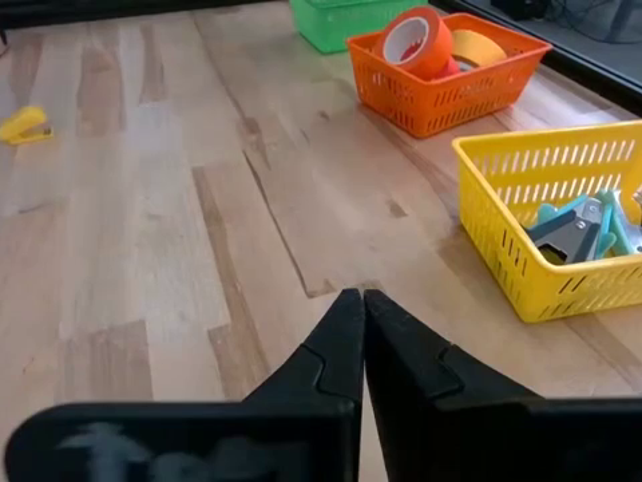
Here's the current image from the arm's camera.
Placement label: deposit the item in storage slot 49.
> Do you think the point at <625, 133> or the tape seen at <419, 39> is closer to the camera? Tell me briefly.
Going with the point at <625, 133>.
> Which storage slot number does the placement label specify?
The placement label specifies storage slot 49.
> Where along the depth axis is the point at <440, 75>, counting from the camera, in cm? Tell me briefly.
It's roughly 35.1 cm from the lens.
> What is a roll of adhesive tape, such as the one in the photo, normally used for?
It is normally used for sticking, sealing or fastening things together.
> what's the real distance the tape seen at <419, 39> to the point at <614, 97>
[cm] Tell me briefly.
About 22.1 cm apart.
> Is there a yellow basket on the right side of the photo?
Yes, there is a yellow basket on the right side.
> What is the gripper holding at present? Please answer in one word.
Nothing
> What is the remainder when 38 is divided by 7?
The remainder is 3.
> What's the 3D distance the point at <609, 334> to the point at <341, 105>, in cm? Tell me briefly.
My estimate is 29.4 cm.
